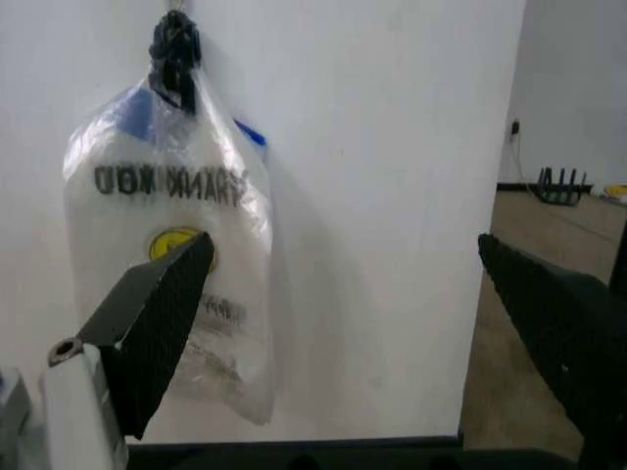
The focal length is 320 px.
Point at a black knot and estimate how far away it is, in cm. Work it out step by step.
Pixel: (175, 50)
Edge pixels: (151, 58), (199, 63)
Span in pixels = sqrt((199 - 151)**2 + (63 - 58)**2) = 48 px
True span ~ 6.6 cm
Depth = focal length * true span / span in pixels = 320 * 6.6 / 48 = 44.0 cm
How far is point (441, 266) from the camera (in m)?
0.564
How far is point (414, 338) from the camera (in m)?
0.595
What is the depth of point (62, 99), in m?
0.467
